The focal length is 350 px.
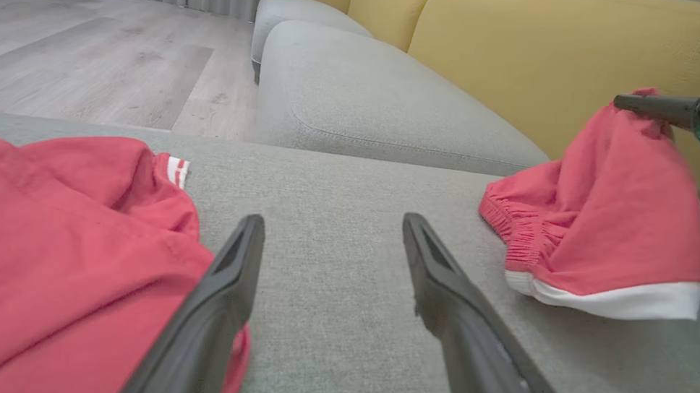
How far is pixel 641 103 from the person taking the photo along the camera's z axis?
28.0 centimetres

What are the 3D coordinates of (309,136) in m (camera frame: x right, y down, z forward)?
(-0.062, -0.093, 0.543)

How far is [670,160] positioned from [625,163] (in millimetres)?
25

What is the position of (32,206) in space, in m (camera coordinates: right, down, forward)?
(-0.146, 0.005, 0.151)

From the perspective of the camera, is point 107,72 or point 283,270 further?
point 107,72

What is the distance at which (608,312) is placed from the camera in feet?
0.627

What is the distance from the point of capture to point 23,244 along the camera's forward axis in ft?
0.442

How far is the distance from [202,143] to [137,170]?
12.7cm

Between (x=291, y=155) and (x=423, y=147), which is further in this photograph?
(x=423, y=147)

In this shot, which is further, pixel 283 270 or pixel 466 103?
pixel 466 103

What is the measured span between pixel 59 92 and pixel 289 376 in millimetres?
1402

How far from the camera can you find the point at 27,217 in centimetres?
14.6

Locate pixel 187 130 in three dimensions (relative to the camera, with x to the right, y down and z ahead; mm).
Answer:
(-519, -212, 1104)

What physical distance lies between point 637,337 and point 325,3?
248.7 cm

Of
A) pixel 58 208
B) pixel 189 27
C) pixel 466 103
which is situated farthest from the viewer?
pixel 189 27

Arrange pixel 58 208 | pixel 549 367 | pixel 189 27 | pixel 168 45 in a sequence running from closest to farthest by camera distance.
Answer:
pixel 58 208 → pixel 549 367 → pixel 168 45 → pixel 189 27

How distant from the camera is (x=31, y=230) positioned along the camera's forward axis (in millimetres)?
141

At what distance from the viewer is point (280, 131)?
57.8cm

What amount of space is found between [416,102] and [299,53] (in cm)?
36.7

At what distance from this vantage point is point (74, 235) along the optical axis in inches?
5.76

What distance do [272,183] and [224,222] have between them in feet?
0.228

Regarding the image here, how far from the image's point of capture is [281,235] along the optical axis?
8.92 inches

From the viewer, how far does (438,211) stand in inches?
12.15
